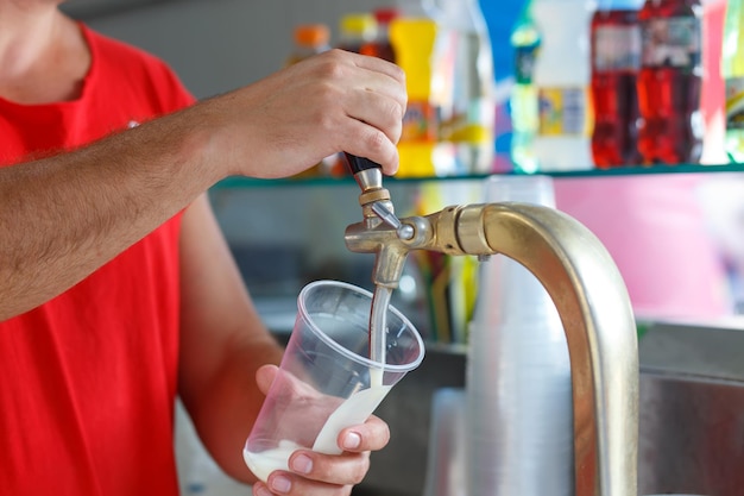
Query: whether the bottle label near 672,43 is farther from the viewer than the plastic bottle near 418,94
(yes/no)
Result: no
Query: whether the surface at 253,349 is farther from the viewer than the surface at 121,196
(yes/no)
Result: yes
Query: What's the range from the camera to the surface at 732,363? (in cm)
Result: roughly 124 centimeters
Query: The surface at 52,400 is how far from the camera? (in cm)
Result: roughly 133 centimeters
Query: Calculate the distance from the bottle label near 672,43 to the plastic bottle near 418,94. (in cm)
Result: roughly 39 centimeters
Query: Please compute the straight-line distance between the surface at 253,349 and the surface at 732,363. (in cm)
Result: roughly 48 centimeters
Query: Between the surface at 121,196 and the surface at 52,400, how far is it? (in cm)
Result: roughly 32 centimeters
